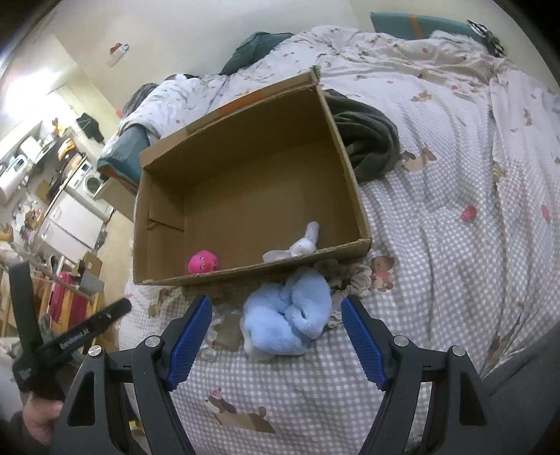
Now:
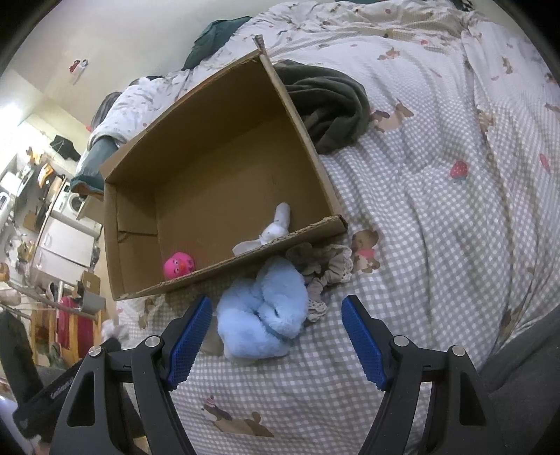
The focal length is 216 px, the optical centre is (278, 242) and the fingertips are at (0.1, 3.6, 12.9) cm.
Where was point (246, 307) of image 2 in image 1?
[274, 308]
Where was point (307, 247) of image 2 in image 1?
[334, 263]
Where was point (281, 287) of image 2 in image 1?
[311, 293]
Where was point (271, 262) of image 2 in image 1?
[304, 270]
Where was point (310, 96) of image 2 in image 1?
[350, 129]
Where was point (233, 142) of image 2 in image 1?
[273, 158]
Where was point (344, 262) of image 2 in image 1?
[364, 279]
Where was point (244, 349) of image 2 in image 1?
[269, 344]
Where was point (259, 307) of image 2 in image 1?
[286, 309]
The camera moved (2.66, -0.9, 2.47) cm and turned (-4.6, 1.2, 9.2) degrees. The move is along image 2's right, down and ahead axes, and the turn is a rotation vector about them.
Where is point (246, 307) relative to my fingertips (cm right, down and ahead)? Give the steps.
In image 1: (274, 308)
Lens distortion: small
Without the rotation = (274, 308) rotated by (4.6, -1.2, -9.2) degrees = (279, 290)
Shift in x = 279 - 246 = 33 px
Pixels from centre = 279 - 278 = 1 px
Depth = (focal length * move right - pixels from centre * move ahead) / shift = (216 * 2.66 - 1 * 2.47) / 33 = (574.56 - 2.47) / 33 = 572.09 / 33 = 17.3 cm
Right of the camera ≈ -2.7 cm
Down from the camera ≈ 5.5 cm
From the fingertips = (right, down, depth) - fingertips = (-2.7, 5.5, 17.3) - (0.1, 3.6, 12.9) = (-2.8, 1.9, 4.4) cm
Between the fingers? no
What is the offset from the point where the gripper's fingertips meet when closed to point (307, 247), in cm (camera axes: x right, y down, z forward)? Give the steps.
In image 1: (334, 263)
Lens distortion: too large to triangulate
Depth ≈ 18.5 cm
Right of the camera = (x - centre x) * depth / focal length = (307 - 278) * 18.5 / 216 = 2.5 cm
Down from the camera = (y - centre y) * depth / focal length = (247 - 242) * 18.5 / 216 = 0.4 cm
From the fingertips = (right, down, depth) - fingertips = (2.5, 0.4, 18.5) - (0.1, 3.6, 12.9) = (2.4, -3.2, 5.6) cm
Between the fingers? no
